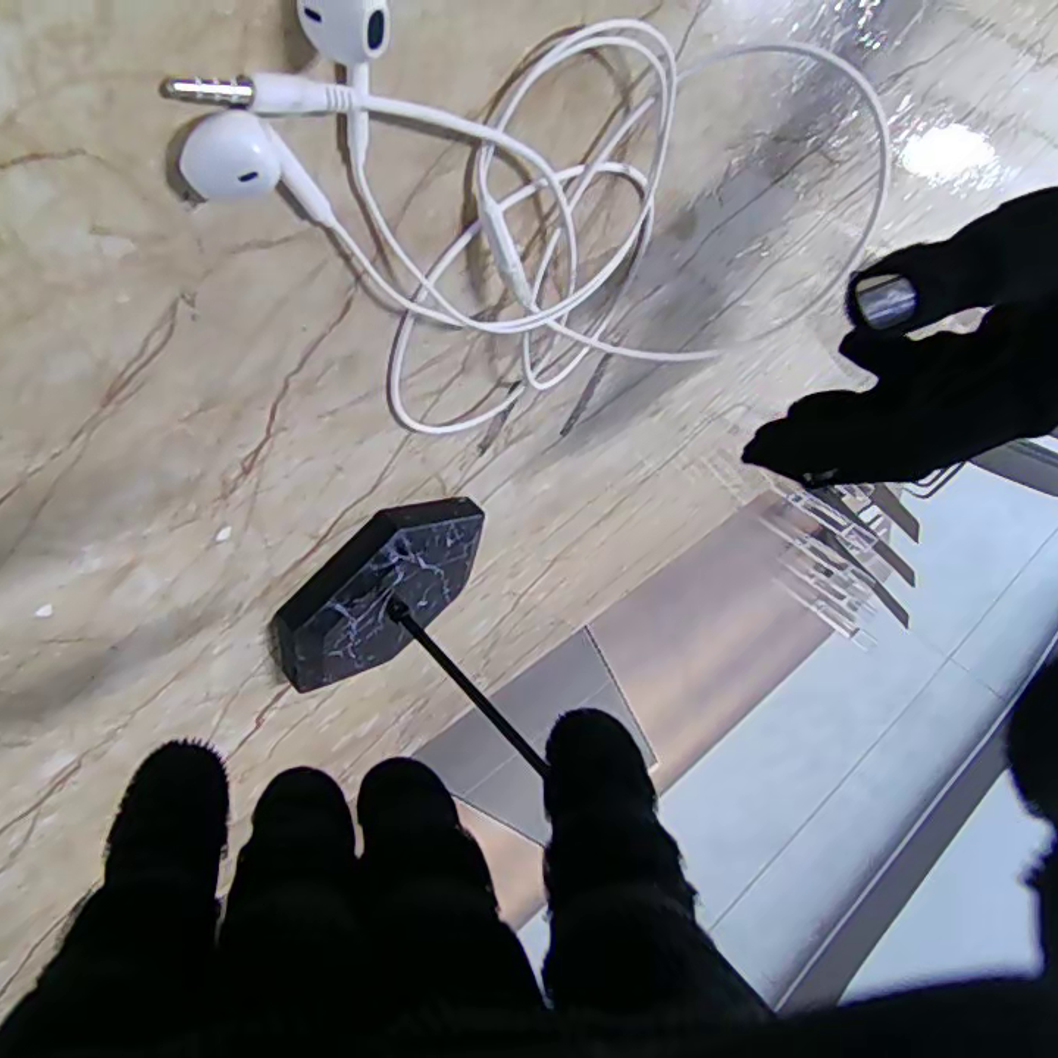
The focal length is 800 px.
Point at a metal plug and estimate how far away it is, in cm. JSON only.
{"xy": [203, 91], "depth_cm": 13.3}
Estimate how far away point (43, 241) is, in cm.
13.4
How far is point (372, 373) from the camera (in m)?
0.220
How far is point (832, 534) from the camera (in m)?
0.872
